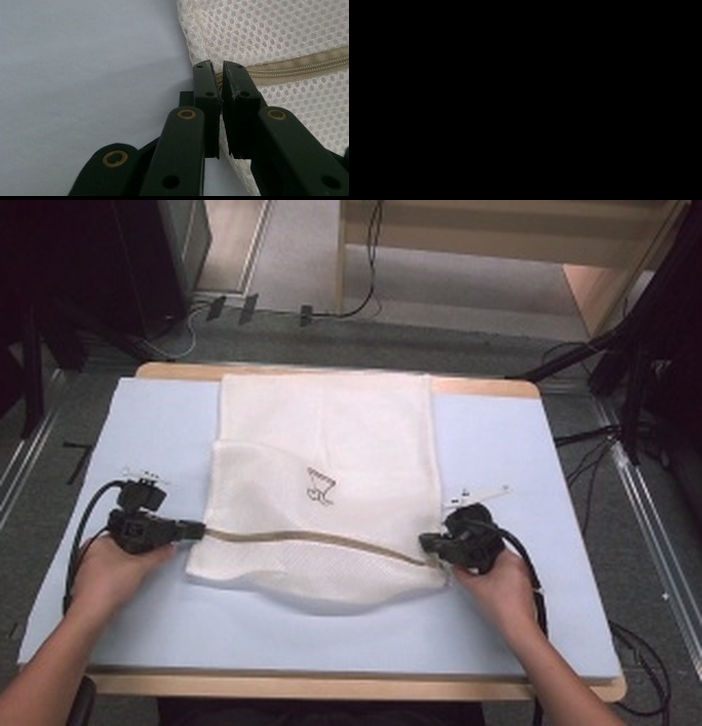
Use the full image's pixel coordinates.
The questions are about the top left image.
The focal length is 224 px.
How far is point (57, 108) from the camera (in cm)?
11.5
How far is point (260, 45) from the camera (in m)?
0.14
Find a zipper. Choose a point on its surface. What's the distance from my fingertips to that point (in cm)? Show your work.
Where the fingertips would meet: at (215, 81), depth ≈ 11.2 cm
Zipper: at (338, 56), depth ≈ 15.8 cm
Ahead = object depth − fingertip depth = 15.8 − 11.2 = 4.6 cm
Right of the fingertips ≈ 9.2 cm
Down from the fingertips ≈ -1.6 cm
Straight-line distance = √(ahead² + right² + down²) = √(4.6² + 9.2² + (-1.6)²) = 10.4 cm
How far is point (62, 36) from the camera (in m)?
0.12
